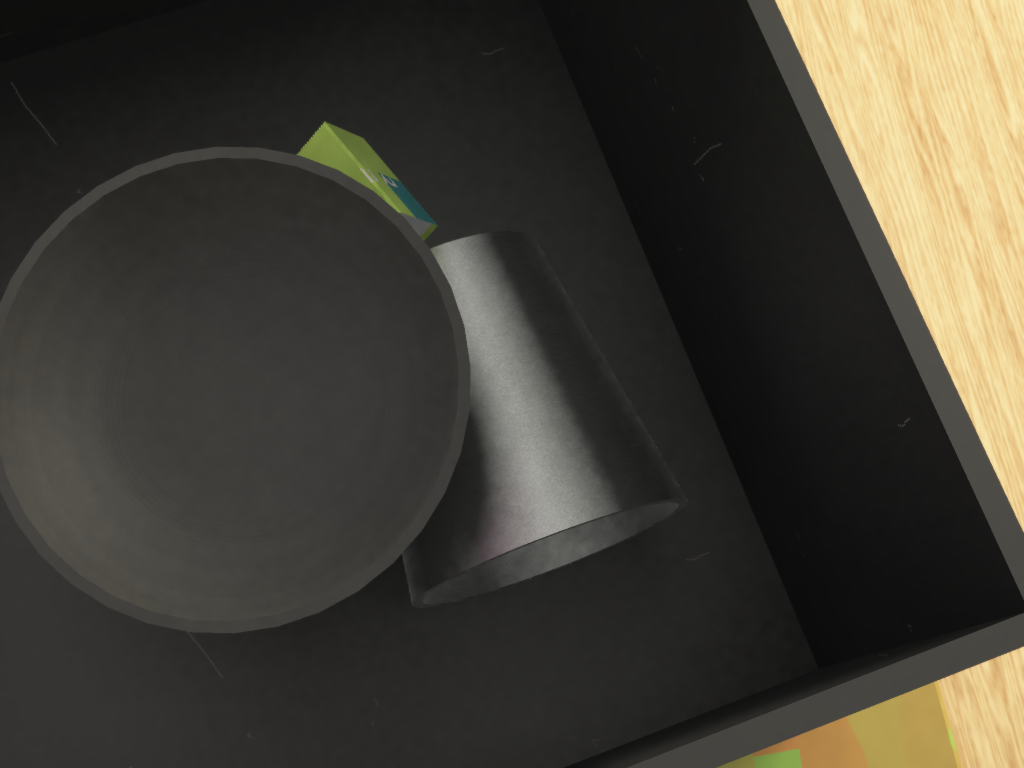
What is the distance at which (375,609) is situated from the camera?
0.436m

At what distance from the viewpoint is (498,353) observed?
379 mm

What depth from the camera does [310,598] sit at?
344mm

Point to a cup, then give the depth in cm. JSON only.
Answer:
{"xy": [532, 435], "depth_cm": 37.0}

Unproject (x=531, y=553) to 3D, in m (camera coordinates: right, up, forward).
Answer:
(0.006, -0.054, 0.438)

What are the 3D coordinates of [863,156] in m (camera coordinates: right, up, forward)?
(0.337, 0.218, 1.330)

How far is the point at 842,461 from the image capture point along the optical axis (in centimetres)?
35.1

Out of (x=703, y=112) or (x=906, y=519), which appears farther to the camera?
(x=703, y=112)

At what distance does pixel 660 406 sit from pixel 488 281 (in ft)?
0.312

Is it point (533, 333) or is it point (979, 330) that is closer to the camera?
point (533, 333)

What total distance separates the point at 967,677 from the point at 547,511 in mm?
950

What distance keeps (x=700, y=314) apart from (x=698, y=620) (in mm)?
97

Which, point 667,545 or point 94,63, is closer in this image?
point 667,545

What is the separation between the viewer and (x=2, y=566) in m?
0.435

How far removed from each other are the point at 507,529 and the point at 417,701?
0.094 metres

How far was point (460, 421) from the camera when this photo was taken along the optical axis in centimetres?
34.6

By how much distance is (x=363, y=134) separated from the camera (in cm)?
47.9

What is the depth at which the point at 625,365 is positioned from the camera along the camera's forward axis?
461 millimetres
